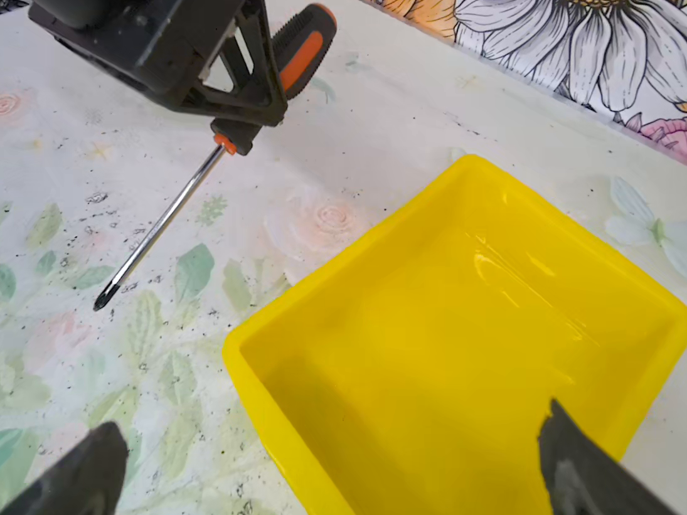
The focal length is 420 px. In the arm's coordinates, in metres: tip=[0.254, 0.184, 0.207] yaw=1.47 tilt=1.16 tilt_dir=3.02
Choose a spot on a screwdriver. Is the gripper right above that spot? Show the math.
Screwdriver: at (305, 36)
Where the gripper would land: (316, 511)
Offset right in the picture ≈ -0.012 m
Offset up in the picture ≈ 0.210 m
Picture right, in the arm's axes = (cos(yaw), sin(yaw)) = (cos(1.47), sin(1.47)) = (0.101, 0.995)
Picture up, in the arm's axes = (-sin(yaw), cos(yaw)) = (-0.995, 0.101)
Move = offset right × picture right + offset up × picture up = -0.012 × (0.101, 0.995) + 0.210 × (-0.995, 0.101) = (-0.210, 0.009) m
Target = tip + move = (0.254, 0.184) + (-0.210, 0.009) = (0.044, 0.193) m
Distance to move = √((-0.210)² + 0.009²) = 0.210 m
Lined up (within 0.02 m)? 0.210 ≥ 0.02, so no
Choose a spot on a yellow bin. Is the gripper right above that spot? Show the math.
Yellow bin: at (401, 368)
Where the gripper would land: (316, 511)
Offset right in the picture ≈ 0.062 m
Offset up in the picture ≈ 0.088 m
Picture right, in the arm's axes = (cos(yaw), sin(yaw)) = (cos(1.47), sin(1.47)) = (0.101, 0.995)
Picture up, in the arm's axes = (-sin(yaw), cos(yaw)) = (-0.995, 0.101)
Move = offset right × picture right + offset up × picture up = 0.062 × (0.101, 0.995) + 0.088 × (-0.995, 0.101) = (-0.081, 0.071) m
Target = tip + move = (0.254, 0.184) + (-0.081, 0.071) = (0.173, 0.255) m
Distance to move = √((-0.081)² + 0.071²) = 0.108 m
Lined up (within 0.02 m)? 0.108 ≥ 0.02, so no
